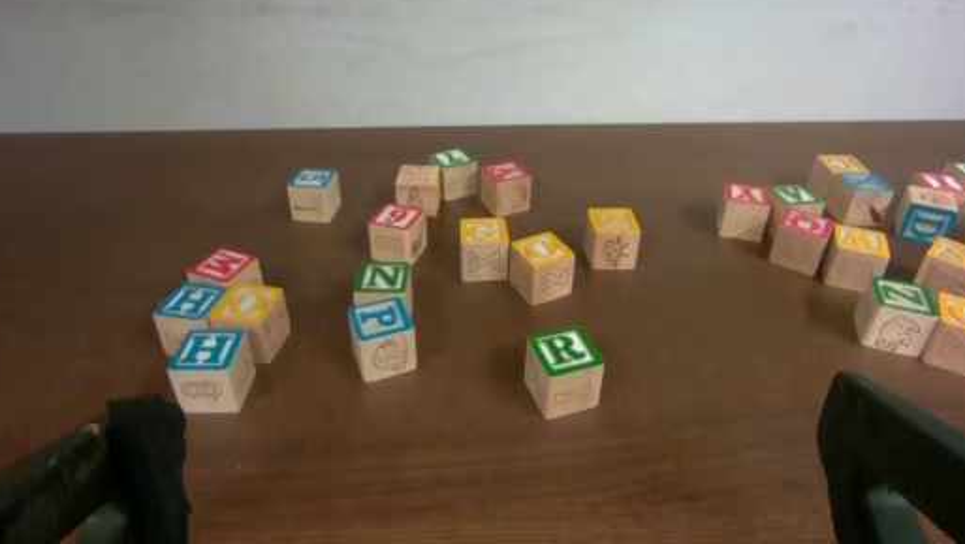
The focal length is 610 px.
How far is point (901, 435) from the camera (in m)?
0.07
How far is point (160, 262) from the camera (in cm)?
42.0
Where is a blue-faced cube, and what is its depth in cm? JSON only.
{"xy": [211, 368], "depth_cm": 29.4}
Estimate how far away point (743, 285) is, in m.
0.40
